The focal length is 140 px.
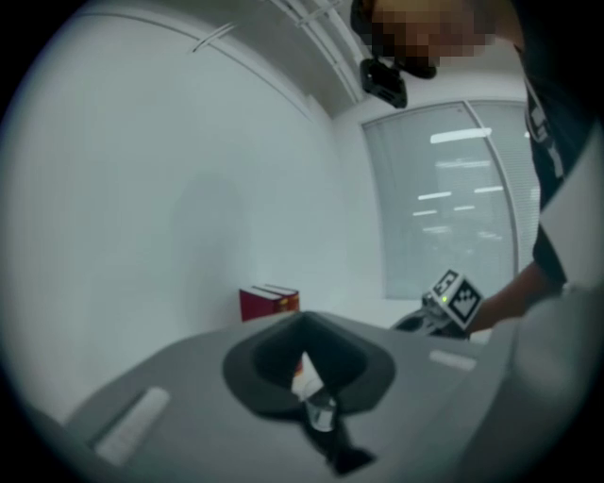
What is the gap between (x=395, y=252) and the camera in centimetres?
93.7

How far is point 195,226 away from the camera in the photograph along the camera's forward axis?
0.331 metres

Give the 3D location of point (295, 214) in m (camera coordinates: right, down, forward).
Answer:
(-0.032, -0.129, 0.665)

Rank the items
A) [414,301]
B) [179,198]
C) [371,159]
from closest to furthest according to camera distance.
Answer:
[179,198]
[414,301]
[371,159]

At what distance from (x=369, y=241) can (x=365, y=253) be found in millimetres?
100

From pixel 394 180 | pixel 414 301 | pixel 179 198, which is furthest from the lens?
pixel 394 180

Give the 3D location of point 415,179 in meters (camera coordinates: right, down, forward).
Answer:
(0.848, -0.468, 0.853)

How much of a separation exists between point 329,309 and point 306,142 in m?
1.076

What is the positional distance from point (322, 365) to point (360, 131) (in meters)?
1.613

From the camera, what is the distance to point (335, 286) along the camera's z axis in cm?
92.2

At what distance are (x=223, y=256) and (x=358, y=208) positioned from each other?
1045 mm

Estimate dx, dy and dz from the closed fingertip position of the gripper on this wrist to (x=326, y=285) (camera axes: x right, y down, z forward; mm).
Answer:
(132, 208, 715)

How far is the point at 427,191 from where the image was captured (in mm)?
803

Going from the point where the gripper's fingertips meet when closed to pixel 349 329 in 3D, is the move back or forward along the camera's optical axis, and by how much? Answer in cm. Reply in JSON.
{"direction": "back", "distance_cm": 3.9}

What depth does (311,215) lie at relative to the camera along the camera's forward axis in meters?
0.770

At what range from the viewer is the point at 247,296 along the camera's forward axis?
0.378 metres

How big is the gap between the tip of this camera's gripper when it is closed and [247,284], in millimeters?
392

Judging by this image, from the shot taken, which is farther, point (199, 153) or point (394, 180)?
point (394, 180)

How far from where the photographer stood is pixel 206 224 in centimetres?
35.5

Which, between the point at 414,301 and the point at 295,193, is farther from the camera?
the point at 414,301

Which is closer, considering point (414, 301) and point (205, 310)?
point (205, 310)

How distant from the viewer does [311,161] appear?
82.8cm

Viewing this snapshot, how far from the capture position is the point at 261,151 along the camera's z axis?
1.730 feet

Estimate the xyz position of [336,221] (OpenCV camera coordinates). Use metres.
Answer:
(0.245, -0.150, 1.010)

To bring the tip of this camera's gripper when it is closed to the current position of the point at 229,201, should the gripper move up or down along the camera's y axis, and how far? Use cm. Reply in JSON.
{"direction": "up", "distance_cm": 18.2}

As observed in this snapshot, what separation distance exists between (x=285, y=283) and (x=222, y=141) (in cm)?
58.9

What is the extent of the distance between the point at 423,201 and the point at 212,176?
4.050ft
